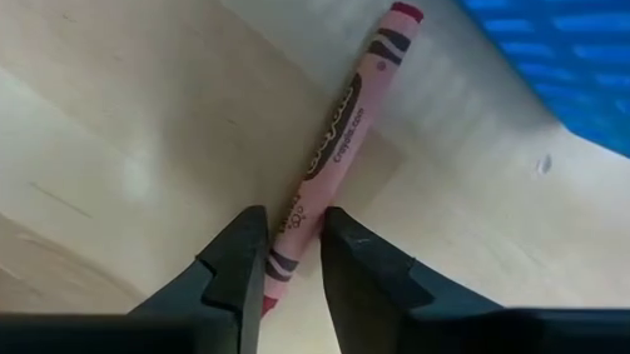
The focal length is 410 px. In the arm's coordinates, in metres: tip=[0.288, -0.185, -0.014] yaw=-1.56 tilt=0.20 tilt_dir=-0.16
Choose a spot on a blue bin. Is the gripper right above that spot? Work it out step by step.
Blue bin: at (564, 26)
Going straight down, the gripper lands at: (299, 230)
Error right in the picture ~ 0.043 m
Error up in the picture ~ 0.048 m
Picture right, in the arm's axes = (cos(yaw), sin(yaw)) = (cos(-1.56), sin(-1.56)) = (0.011, -1.000)
Picture up, in the arm's axes = (-sin(yaw), cos(yaw)) = (1.000, 0.011)
Move = error right * picture right + error up * picture up = 0.043 * (0.011, -1.000) + 0.048 * (1.000, 0.011) = (0.048, -0.042) m
Goal = tip + move = (0.288, -0.185) + (0.048, -0.042) = (0.336, -0.227) m
Length of the move = sqrt(0.048**2 + (-0.042)**2) = 0.064 m
Lined up (within 0.02 m)? 0.064 >= 0.02, so no
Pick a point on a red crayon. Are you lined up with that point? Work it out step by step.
Red crayon: at (337, 156)
Going straight down, the gripper lands at: (299, 230)
Error right in the picture ~ 0.007 m
Error up in the picture ~ 0.021 m
Picture right, in the arm's axes = (cos(yaw), sin(yaw)) = (cos(-1.56), sin(-1.56)) = (0.011, -1.000)
Picture up, in the arm's axes = (-sin(yaw), cos(yaw)) = (1.000, 0.011)
Move = error right * picture right + error up * picture up = 0.007 * (0.011, -1.000) + 0.021 * (1.000, 0.011) = (0.021, -0.007) m
Goal = tip + move = (0.288, -0.185) + (0.021, -0.007) = (0.309, -0.192) m
Length of the move = sqrt(0.021**2 + (-0.007)**2) = 0.022 m
Lined up (within 0.02 m)? 0.022 >= 0.02, so no
